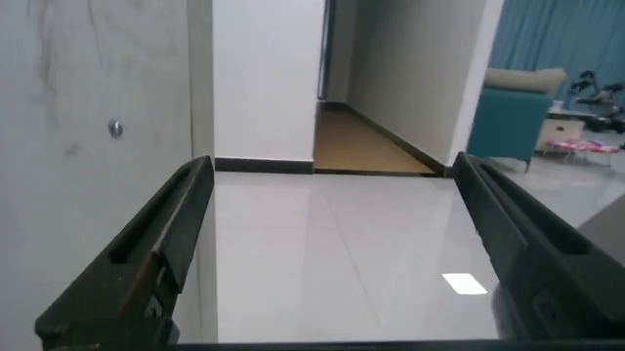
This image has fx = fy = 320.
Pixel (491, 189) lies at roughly 9.5 centimeters from the camera.
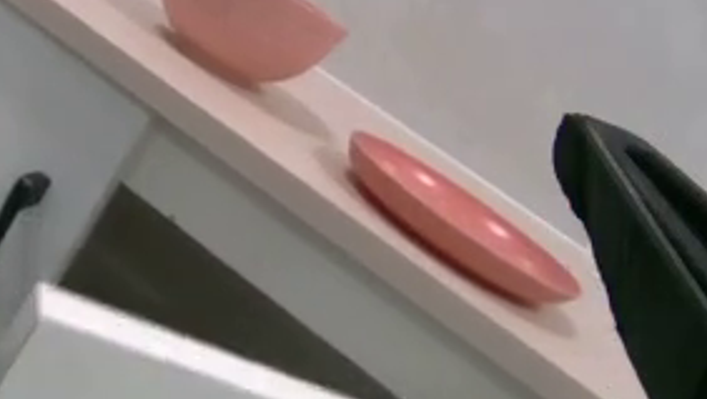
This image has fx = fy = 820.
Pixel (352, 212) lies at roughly 46.8 centimeters from the camera.
